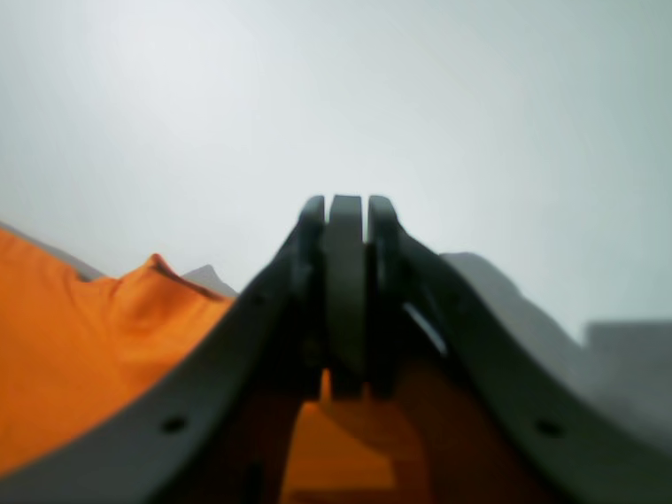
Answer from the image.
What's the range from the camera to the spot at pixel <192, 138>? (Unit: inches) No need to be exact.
Approximately 8 in

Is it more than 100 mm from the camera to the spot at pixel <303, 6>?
Yes

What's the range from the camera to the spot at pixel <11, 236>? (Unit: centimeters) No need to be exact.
Approximately 22 cm

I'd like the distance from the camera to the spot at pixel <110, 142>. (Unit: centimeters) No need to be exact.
Approximately 21 cm

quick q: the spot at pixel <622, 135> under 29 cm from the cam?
Yes

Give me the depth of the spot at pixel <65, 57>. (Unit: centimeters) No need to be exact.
Approximately 22 cm

